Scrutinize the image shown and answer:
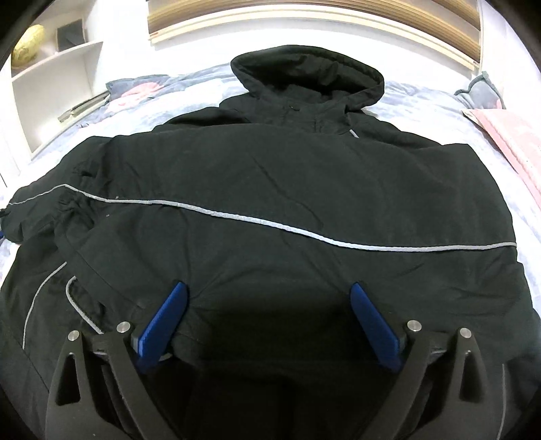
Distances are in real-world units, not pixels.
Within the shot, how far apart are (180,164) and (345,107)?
23.3cm

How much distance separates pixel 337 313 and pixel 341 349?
0.019 meters

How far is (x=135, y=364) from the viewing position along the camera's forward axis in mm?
45

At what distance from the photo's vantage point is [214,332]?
0.296 ft

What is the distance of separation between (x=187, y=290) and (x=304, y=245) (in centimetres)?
7.1

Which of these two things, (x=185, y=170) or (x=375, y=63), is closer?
(x=185, y=170)

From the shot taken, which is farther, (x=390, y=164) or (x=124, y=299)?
(x=390, y=164)

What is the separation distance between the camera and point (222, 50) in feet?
1.930

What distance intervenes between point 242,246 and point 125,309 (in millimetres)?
81

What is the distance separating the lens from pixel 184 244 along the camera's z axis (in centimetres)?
11.6

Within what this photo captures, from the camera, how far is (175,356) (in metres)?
0.078

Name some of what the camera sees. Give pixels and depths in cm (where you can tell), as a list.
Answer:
- pink pillow (517,142)
- wooden slatted headboard (322,14)
- large black hooded jacket (270,189): 13.3 cm

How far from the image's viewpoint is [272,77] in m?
0.332

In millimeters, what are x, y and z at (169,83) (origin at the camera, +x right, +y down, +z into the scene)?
(-399, -574, 626)

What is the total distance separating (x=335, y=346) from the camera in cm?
8.4

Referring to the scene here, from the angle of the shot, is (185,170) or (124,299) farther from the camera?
(185,170)

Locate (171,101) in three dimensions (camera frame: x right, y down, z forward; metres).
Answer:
(-0.241, -0.306, 0.408)

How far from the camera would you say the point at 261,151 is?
5.62 inches
